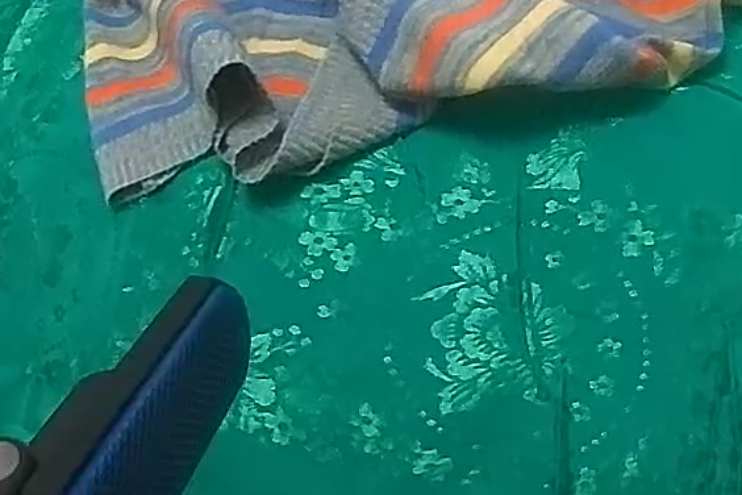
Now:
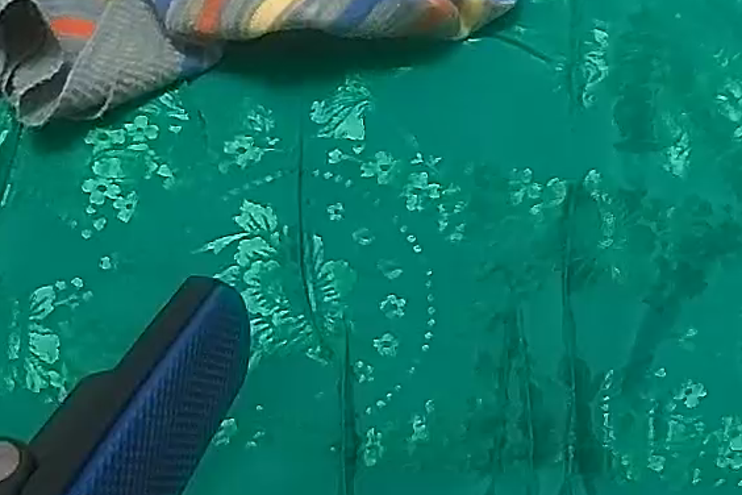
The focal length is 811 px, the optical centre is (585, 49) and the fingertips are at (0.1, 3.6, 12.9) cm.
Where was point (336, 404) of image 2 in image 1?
[551, 443]
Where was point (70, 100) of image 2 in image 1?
[287, 157]
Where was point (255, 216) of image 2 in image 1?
[474, 265]
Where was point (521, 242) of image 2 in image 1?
[735, 284]
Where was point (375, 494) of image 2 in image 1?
out of view
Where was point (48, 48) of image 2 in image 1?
[262, 107]
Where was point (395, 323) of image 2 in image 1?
[611, 365]
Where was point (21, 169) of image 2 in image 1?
[237, 222]
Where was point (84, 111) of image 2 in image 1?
[301, 167]
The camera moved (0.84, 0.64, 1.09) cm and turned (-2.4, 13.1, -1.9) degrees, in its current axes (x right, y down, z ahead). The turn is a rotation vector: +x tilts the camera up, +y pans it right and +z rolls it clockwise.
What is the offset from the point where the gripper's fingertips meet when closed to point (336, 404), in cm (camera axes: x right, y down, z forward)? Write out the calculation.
In image 1: (551, 443)
Lens distortion: too large to triangulate
Depth by eye ≈ 24.5 cm
Right of the camera ≈ -8.4 cm
Down from the camera ≈ 11.9 cm
Offset = (right, down, depth) - fingertips = (-8.4, 11.9, 24.5) - (0.1, 3.6, 12.9) = (-8.5, 8.3, 11.6) cm
Between the fingers? no
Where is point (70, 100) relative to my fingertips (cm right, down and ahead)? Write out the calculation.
In image 1: (287, 157)
Lens distortion: too large to triangulate
Depth by eye ≈ 25.6 cm
Right of the camera ≈ -19.1 cm
Down from the camera ≈ 1.9 cm
Offset = (right, down, depth) - fingertips = (-19.1, 1.9, 25.6) - (0.1, 3.6, 12.9) = (-19.2, -1.7, 12.7) cm
Between the fingers? no
